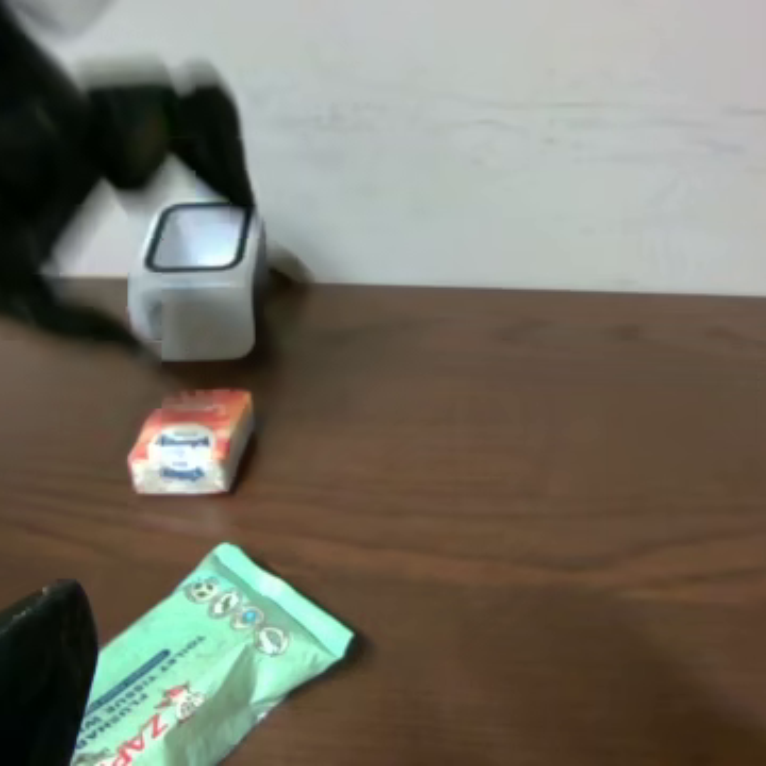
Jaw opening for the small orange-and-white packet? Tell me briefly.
Side to side, the width of the small orange-and-white packet is about 5.7cm.
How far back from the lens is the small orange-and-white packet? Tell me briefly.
The small orange-and-white packet is at a depth of 36.5cm.
